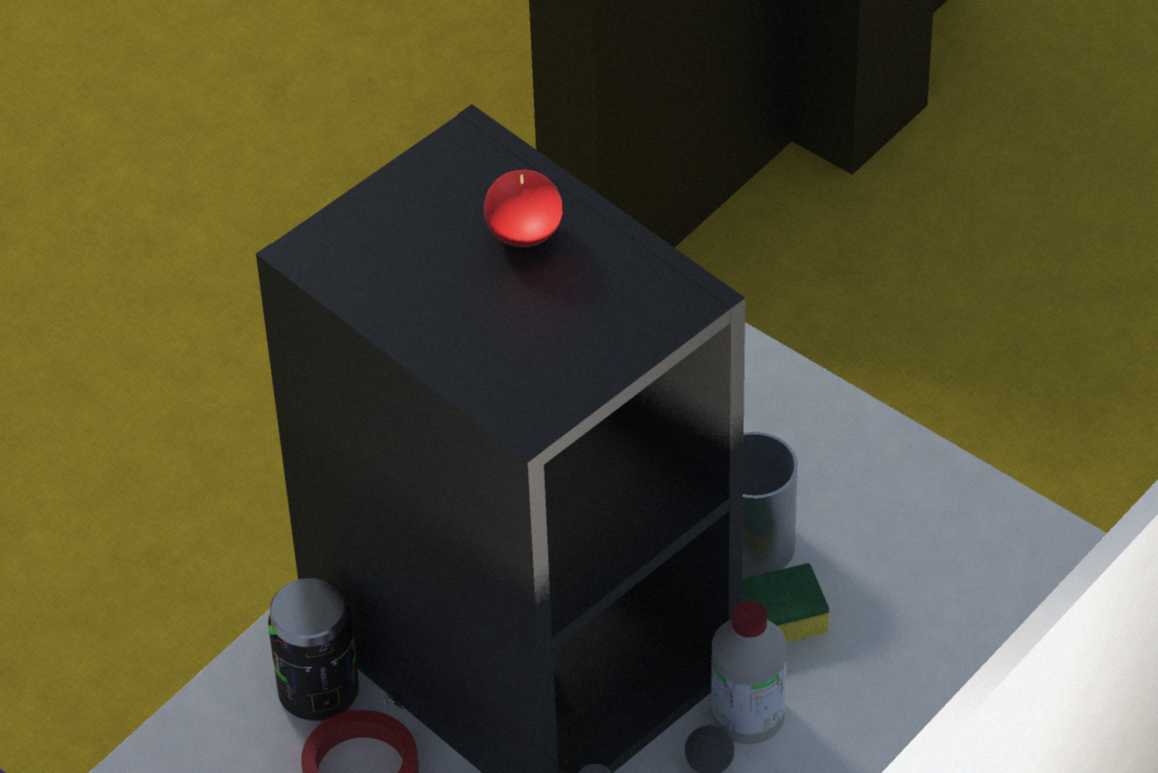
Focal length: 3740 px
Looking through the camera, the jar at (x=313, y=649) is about 3.21 metres away.
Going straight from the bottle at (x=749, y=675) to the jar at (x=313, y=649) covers 0.37 metres.
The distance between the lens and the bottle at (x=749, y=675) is 3.18 metres.
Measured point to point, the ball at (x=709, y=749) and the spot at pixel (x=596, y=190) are 1.28 metres apart.
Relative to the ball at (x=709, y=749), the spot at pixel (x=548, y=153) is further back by 1.17 metres.
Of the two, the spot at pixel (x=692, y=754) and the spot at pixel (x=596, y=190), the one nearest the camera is the spot at pixel (x=692, y=754).
